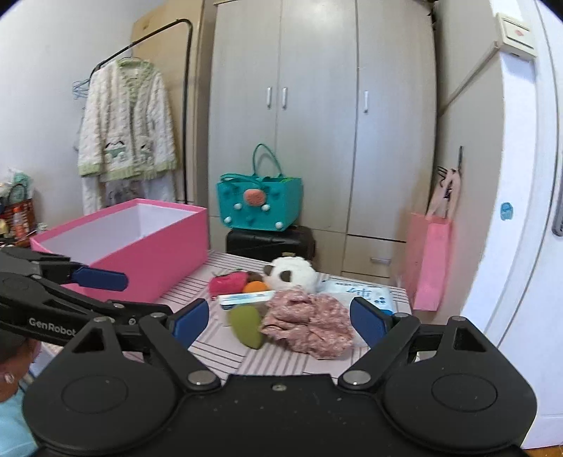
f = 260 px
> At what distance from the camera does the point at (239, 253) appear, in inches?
~43 inches
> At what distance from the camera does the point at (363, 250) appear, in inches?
~47 inches
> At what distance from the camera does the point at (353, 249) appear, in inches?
~47 inches
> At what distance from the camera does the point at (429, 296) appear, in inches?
~26 inches
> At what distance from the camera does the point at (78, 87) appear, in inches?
~40 inches
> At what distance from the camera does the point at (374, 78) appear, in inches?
~36 inches
